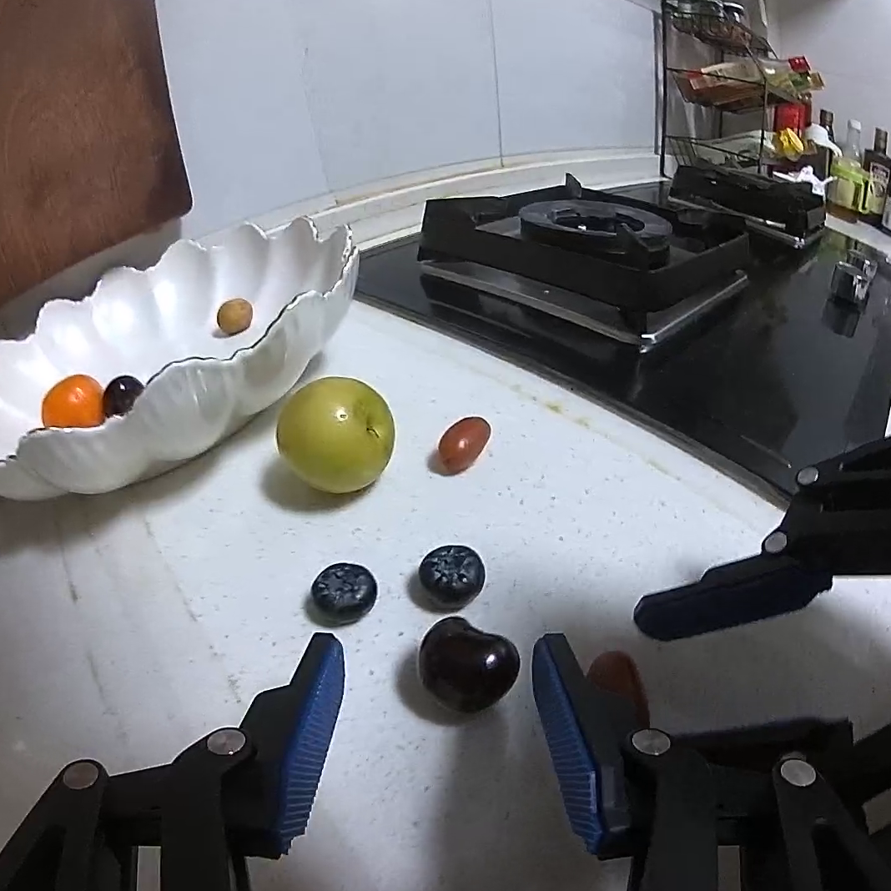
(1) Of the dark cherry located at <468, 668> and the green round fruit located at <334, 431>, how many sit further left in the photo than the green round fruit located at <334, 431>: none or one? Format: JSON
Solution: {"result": "none"}
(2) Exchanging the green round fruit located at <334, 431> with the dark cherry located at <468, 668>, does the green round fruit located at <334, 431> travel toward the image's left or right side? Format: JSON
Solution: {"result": "right"}
